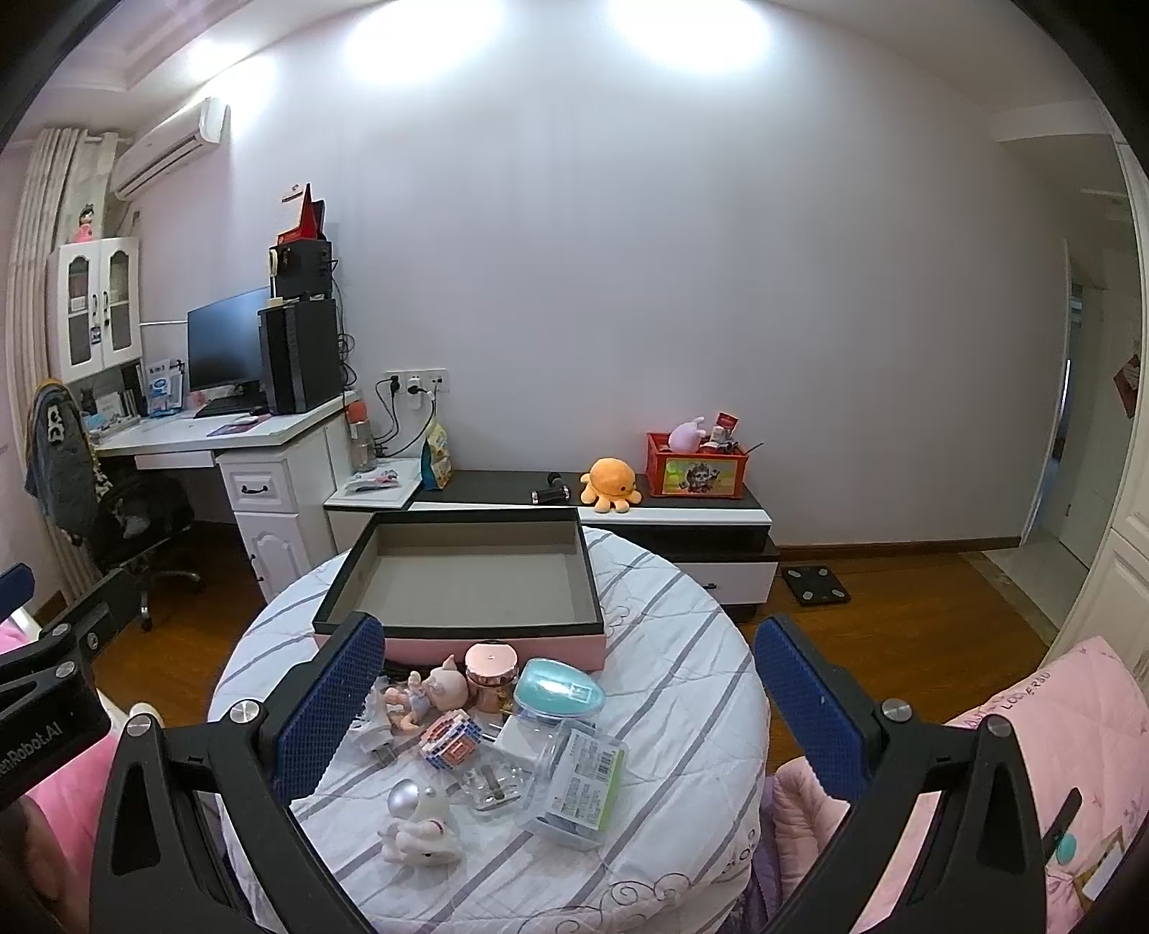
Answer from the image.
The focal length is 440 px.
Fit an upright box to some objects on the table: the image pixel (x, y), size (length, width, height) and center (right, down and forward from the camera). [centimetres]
clear plastic box: [569, 801], [8.4, 5.7, 4.3], [0.2, 22.3, 24.5] cm

